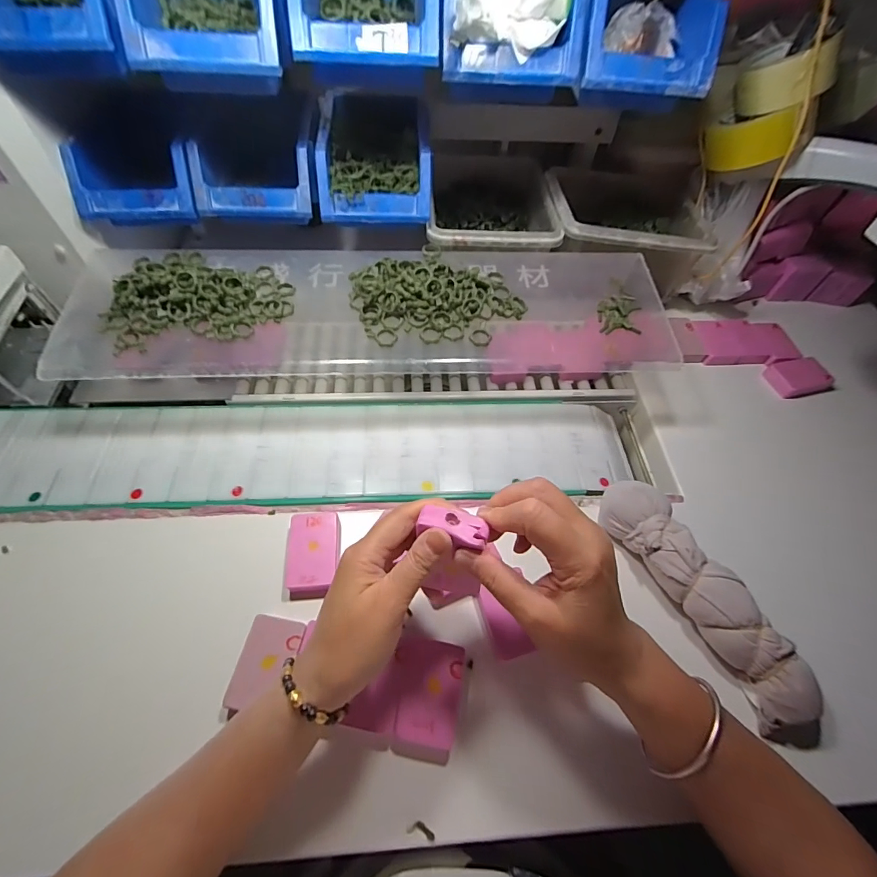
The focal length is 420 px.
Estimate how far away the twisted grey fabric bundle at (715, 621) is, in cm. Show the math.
Opposite edges: (618, 483), (817, 746)
Physical size: about 29.1 cm
Apparent size = sqrt((817 - 618)^2 + (746 - 483)^2) = 330 px
Distance = focal length * physical size / apparent size = 420 * 29.1 / 330 = 37.0 cm
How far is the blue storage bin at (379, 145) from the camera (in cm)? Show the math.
Opposite edges: (373, 95), (373, 224)
Physical size: about 15.3 cm
Apparent size = 224 - 95 = 129 px
Distance = focal length * physical size / apparent size = 420 * 15.3 / 129 = 49.8 cm
